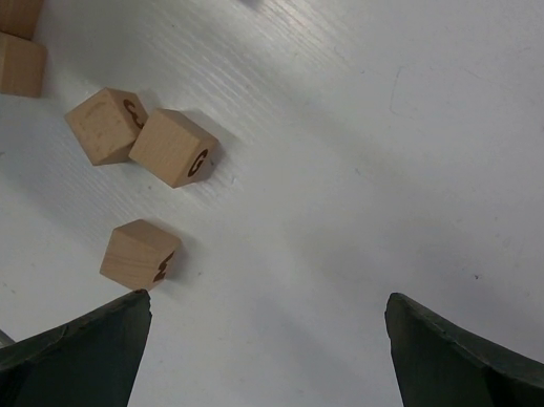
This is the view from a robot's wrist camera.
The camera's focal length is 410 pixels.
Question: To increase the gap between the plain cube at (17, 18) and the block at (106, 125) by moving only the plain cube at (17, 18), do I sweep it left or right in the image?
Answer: left

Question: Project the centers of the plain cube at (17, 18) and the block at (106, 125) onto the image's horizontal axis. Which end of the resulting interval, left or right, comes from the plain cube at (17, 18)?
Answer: left

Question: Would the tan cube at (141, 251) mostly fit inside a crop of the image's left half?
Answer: yes

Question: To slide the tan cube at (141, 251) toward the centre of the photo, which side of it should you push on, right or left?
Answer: left

